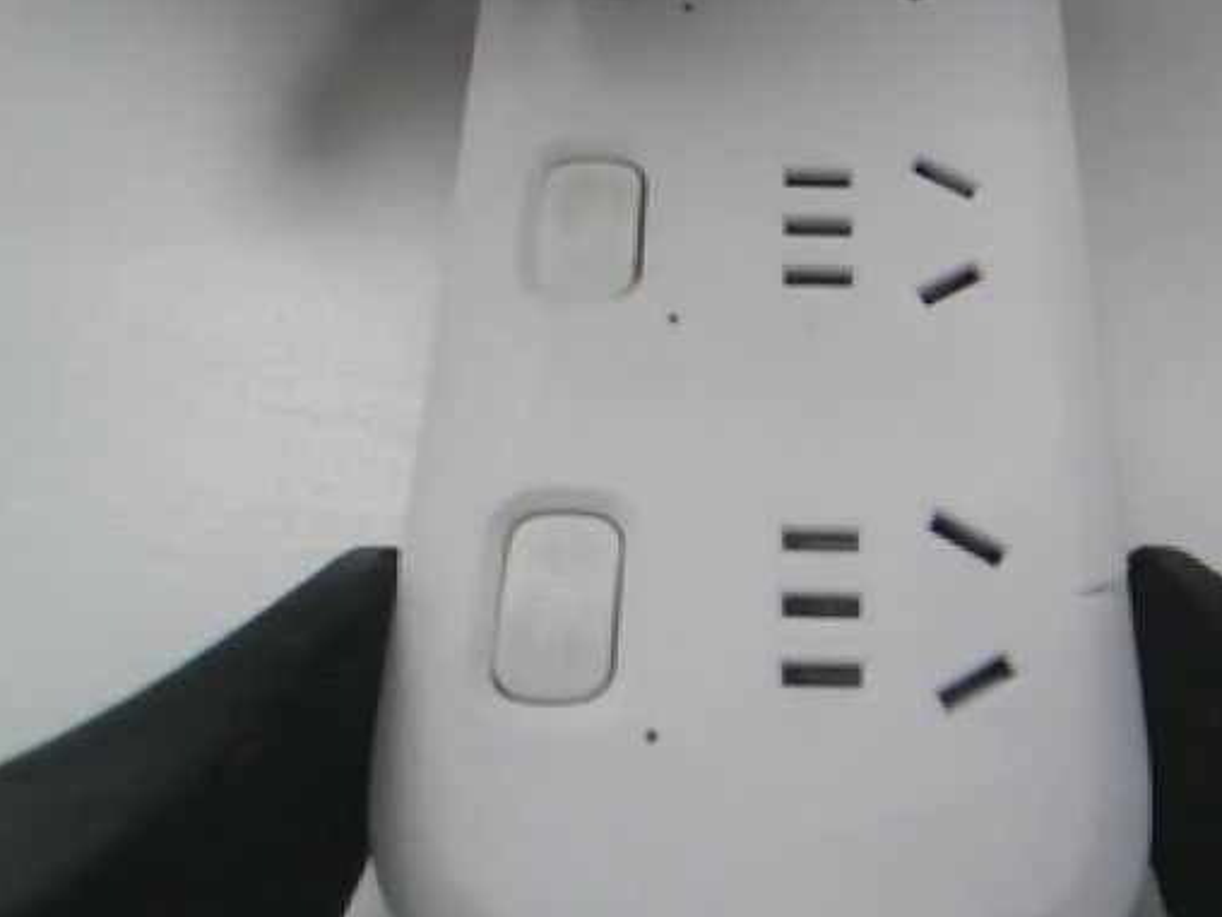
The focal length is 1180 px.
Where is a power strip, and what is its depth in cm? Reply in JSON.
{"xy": [718, 422], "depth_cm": 11.9}
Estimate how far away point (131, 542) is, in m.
0.146
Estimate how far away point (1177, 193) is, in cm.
16.8
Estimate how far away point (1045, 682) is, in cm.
10.9
